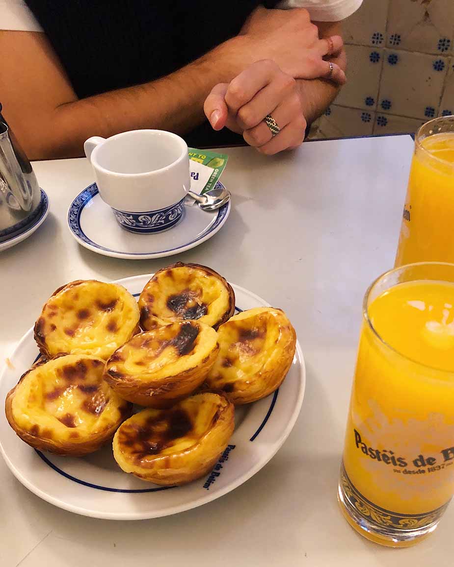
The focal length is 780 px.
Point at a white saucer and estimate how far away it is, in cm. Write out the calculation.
Pixel: (132, 245)
Edge pixels: (68, 226), (215, 232)
Size in the image = √((215 - 68)² + (232 - 226)²) = 147 px
Actual size ≈ 13.3 cm
Distance from the camera = focal length × actual size / size in the image = 780 × 13.3 / 147 = 70.6 cm
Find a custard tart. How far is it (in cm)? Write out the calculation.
Pixel: (65, 406)
Edge pixels: (5, 406), (131, 405)
Size in the image = √((131 - 5)² + (406 - 405)²) = 126 px
Actual size ≈ 8.4 cm
Distance from the camera = focal length × actual size / size in the image = 780 × 8.4 / 126 = 52.0 cm
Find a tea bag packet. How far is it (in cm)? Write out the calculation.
Pixel: (205, 169)
Edge pixels: (199, 194), (210, 151)
Size in the image = √((210 - 199)² + (194 - 151)²) = 44 px
Actual size ≈ 4.3 cm
Distance from the camera = focal length × actual size / size in the image = 780 × 4.3 / 44 = 76.2 cm
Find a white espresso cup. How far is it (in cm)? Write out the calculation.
Pixel: (141, 177)
Edge pixels: (114, 135), (174, 225)
Size in the image = √((174 - 114)² + (225 - 135)²) = 108 px
Actual size ≈ 9.6 cm
Distance from the camera = focal length × actual size / size in the image = 780 × 9.6 / 108 = 69.3 cm
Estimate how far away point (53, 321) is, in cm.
56.7
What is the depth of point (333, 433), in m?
0.546
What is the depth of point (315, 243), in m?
0.699
